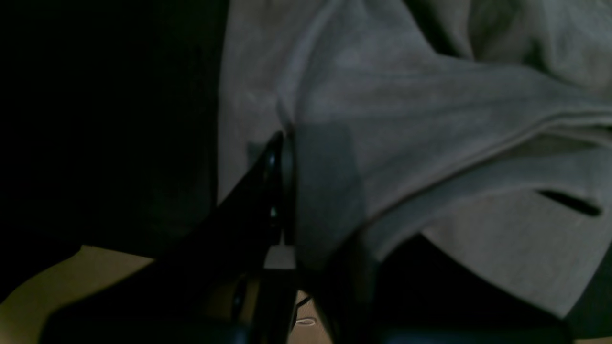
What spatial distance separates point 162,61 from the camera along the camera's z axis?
0.444 ft

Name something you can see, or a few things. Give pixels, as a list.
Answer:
- T-shirt (430, 110)
